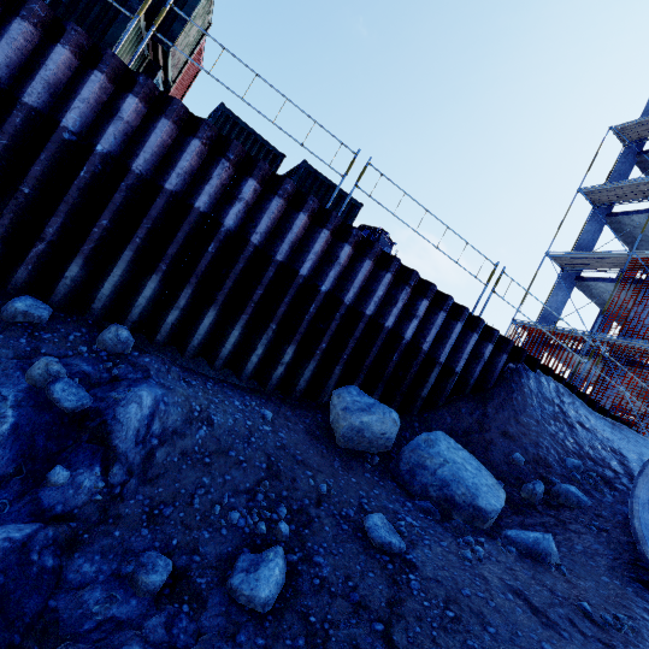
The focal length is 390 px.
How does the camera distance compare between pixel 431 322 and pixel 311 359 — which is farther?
pixel 431 322

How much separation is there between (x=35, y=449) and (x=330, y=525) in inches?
118

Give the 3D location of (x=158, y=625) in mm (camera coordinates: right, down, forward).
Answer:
(-1182, 2118, 2807)

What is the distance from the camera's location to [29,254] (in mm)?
5022

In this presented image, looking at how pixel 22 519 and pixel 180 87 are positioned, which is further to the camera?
pixel 180 87

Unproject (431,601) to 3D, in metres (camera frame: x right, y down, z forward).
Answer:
(0.93, 2.42, 3.60)

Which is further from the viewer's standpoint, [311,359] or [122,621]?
[311,359]

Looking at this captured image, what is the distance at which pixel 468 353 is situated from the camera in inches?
330

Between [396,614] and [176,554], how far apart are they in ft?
6.32

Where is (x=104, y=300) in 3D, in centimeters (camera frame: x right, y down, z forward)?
(-324, -36, 548)

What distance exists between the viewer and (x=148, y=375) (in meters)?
4.81

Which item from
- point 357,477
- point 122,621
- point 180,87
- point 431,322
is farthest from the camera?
point 180,87

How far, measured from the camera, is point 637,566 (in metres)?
5.10

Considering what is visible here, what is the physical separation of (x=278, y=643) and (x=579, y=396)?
967 cm

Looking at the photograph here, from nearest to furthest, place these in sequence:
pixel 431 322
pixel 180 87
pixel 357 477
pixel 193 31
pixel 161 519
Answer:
pixel 161 519
pixel 357 477
pixel 431 322
pixel 193 31
pixel 180 87

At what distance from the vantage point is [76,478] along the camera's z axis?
353cm

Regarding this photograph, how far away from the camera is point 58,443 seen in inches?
148

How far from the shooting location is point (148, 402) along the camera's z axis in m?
4.30

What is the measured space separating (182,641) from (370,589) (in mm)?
1618

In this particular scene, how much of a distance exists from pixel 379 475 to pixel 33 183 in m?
6.25

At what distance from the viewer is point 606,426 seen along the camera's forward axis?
8.90m

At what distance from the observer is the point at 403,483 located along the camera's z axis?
5738 mm

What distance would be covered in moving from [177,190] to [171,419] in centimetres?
340
